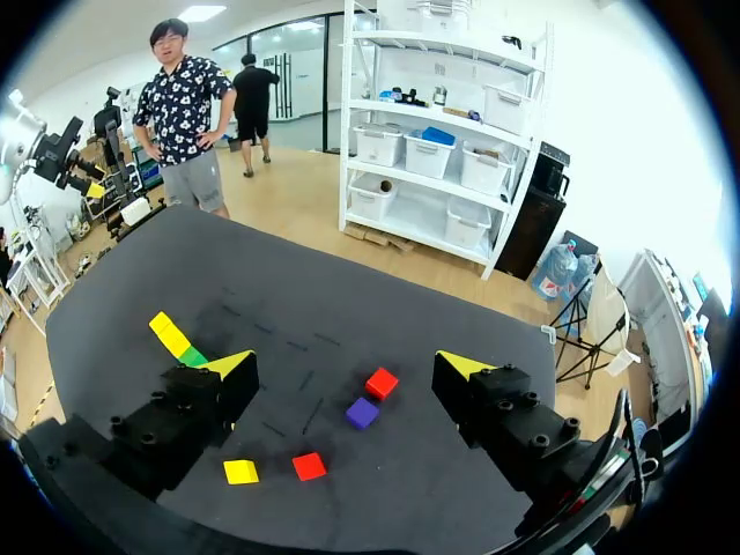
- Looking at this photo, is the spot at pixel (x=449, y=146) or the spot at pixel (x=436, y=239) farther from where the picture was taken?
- The spot at pixel (x=436, y=239).
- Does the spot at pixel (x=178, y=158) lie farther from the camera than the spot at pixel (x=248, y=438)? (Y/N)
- Y.
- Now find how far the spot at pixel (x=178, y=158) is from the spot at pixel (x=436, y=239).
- 159.2 centimetres.
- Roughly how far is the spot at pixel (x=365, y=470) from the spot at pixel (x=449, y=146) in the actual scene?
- 138.7 centimetres.
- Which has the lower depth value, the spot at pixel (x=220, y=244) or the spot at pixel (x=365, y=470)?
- The spot at pixel (x=365, y=470).
